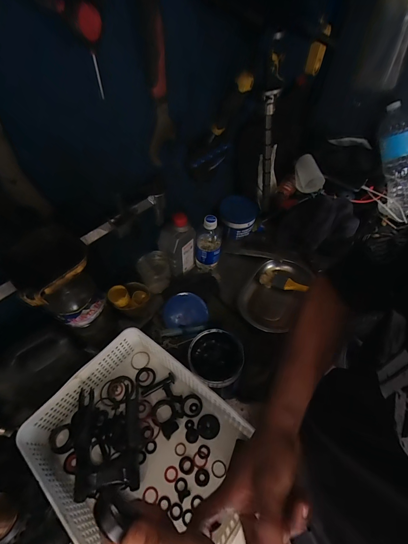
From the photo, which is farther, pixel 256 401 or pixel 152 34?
pixel 256 401

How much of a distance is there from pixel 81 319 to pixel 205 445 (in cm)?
29.8

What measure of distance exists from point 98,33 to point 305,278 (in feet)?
2.066

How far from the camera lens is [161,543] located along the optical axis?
0.208 meters

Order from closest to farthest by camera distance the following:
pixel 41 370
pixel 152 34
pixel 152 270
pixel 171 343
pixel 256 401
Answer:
pixel 152 34, pixel 41 370, pixel 256 401, pixel 171 343, pixel 152 270

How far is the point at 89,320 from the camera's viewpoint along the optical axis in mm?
440

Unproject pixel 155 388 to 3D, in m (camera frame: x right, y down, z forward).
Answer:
(-0.093, 0.223, 0.522)

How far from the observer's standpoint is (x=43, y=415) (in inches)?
17.75

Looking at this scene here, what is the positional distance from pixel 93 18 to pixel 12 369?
18.50 inches

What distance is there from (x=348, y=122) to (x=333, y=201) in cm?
30.0

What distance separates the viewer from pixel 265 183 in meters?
0.743

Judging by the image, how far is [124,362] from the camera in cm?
55.5

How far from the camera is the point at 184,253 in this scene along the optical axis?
0.655 metres

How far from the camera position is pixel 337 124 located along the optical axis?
0.899 meters

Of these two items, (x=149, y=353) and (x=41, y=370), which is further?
(x=149, y=353)

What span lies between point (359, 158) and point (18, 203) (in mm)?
966

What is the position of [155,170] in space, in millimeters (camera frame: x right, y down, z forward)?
(-89, -185, 495)

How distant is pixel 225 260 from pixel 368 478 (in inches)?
23.44

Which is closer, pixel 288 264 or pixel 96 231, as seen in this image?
pixel 96 231

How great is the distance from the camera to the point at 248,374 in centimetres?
54.7

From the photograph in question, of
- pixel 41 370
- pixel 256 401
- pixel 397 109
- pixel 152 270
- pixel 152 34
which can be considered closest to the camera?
pixel 152 34

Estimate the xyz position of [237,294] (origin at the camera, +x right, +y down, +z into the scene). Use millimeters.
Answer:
(85, 58, 693)

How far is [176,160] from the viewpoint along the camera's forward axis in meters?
0.522
